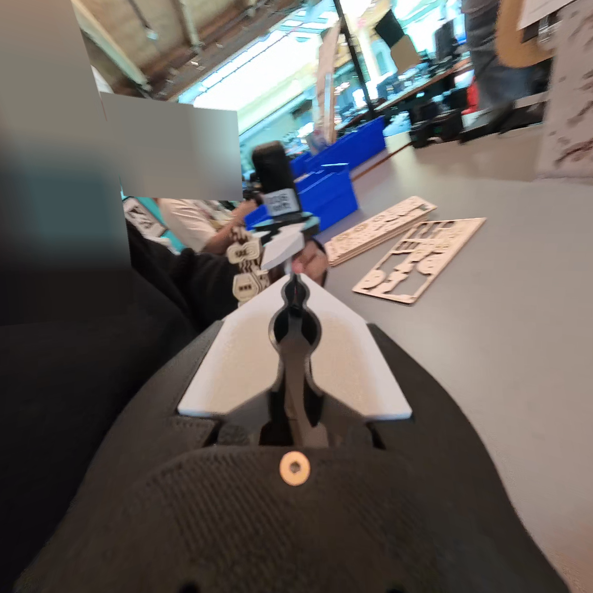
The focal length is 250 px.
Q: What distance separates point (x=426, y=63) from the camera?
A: Approximately 280.2 cm
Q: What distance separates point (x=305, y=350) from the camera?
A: Approximately 29.9 cm
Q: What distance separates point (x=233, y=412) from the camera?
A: Approximately 6.4 cm
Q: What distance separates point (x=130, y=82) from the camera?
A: Approximately 462.8 cm
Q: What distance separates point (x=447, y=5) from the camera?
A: Approximately 159.1 cm
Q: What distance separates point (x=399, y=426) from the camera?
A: Approximately 6.1 cm
